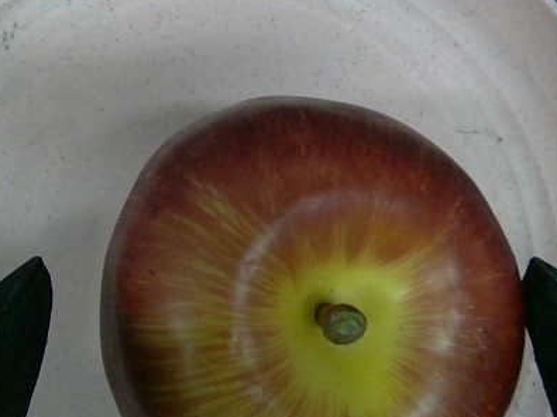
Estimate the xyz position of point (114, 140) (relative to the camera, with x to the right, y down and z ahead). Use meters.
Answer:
(-0.045, -0.019, 0.150)

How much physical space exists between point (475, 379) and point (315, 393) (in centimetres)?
2.5

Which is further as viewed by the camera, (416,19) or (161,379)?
(416,19)

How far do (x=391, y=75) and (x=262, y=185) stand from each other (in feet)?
0.326

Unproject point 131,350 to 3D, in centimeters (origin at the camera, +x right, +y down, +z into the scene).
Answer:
(-2.2, 2.1, 8.2)

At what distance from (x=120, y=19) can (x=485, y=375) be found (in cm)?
12.6

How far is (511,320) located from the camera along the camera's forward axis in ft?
0.306

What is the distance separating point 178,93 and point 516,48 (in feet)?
0.318

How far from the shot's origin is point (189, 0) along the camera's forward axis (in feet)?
0.514

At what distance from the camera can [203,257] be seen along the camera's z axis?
8.1cm

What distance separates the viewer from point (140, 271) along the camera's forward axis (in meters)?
0.083

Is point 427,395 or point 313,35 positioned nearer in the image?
point 427,395

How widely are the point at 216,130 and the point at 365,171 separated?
0.024 meters

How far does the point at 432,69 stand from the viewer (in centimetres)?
16.9

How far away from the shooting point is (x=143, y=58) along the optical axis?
15.3cm

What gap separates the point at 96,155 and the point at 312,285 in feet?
0.287

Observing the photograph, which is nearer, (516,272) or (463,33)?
(516,272)

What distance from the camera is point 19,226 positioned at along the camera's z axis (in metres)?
0.142

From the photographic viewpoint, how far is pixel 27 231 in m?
0.142

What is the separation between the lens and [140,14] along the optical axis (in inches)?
6.05

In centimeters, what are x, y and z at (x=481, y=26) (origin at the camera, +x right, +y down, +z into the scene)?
(5.8, -5.3, 16.4)
